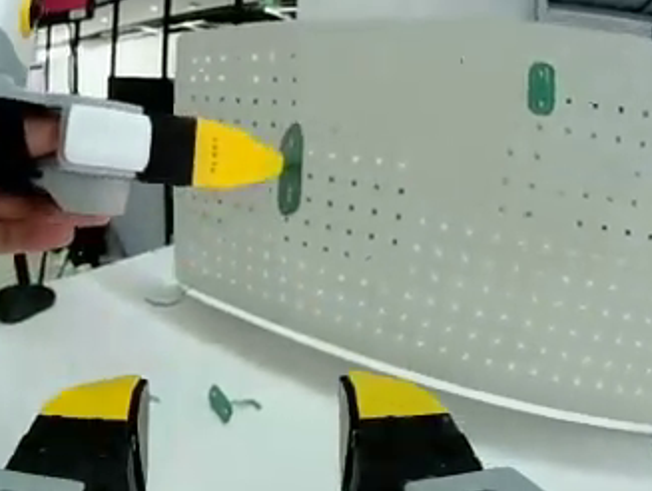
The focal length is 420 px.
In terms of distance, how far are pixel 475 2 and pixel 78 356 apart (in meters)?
2.811

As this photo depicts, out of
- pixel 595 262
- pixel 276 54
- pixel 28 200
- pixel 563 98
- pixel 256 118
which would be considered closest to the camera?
pixel 28 200

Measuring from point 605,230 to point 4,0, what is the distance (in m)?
0.439

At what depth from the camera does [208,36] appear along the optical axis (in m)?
0.463

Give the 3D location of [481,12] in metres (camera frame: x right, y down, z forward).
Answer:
(1.075, -1.421, 2.298)

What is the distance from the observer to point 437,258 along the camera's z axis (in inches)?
16.09

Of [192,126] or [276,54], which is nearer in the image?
[192,126]

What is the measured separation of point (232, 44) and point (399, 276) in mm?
326

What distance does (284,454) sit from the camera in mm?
337

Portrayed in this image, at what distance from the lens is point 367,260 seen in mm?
447

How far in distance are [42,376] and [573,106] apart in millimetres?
574

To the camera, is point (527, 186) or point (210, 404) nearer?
point (527, 186)

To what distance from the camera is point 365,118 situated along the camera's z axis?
1.326 feet

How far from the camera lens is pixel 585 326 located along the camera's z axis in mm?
352

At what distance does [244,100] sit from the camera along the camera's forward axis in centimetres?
46.4

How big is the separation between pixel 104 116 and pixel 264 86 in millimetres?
357

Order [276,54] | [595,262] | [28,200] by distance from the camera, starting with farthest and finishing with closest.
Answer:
[276,54] → [595,262] → [28,200]

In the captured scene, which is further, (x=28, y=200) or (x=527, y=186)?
(x=527, y=186)

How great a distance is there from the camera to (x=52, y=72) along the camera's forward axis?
4640 mm

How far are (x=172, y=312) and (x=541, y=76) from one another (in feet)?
1.684

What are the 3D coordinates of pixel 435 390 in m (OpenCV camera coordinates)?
(0.124, 0.160, 0.437)

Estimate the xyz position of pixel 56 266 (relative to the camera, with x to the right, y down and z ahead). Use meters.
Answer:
(-1.646, 0.181, 2.240)

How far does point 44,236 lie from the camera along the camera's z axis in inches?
5.71
